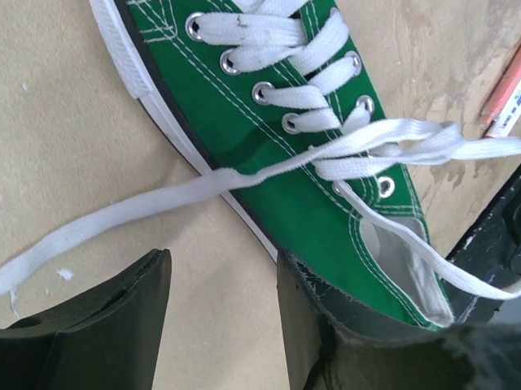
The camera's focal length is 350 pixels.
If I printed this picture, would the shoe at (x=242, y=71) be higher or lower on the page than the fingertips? Higher.
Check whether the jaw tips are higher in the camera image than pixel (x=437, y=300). Yes.
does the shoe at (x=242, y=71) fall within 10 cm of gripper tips Yes.
